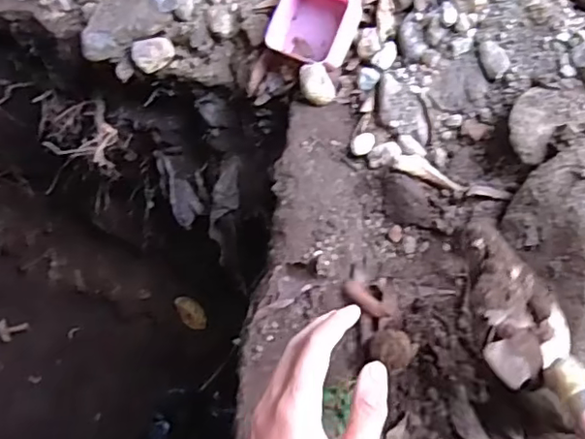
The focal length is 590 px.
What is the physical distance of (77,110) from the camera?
3.698ft

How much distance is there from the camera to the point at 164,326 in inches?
63.85

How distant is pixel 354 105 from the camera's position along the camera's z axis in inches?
32.03

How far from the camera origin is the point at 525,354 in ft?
1.49

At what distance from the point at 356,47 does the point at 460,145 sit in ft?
0.69

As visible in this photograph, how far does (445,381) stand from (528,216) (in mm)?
207

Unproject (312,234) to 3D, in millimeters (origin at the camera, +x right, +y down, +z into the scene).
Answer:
(29, 13, 748)

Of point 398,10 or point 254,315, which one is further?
point 398,10

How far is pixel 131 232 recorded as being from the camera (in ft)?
4.58

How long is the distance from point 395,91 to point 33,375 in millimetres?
1325

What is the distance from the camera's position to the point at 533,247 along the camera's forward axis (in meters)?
0.61

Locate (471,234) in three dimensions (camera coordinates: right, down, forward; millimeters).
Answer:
(163, 11, 522)

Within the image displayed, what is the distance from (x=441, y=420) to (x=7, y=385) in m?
1.34

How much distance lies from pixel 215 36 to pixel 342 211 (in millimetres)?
383

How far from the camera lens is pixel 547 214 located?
600 mm

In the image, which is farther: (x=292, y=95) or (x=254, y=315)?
(x=292, y=95)

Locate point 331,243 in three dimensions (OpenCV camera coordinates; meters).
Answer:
(0.052, 0.024, 0.734)

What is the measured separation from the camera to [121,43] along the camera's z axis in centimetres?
95.9

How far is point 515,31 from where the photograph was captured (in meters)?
0.71

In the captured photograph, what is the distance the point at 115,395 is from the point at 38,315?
31.0 centimetres
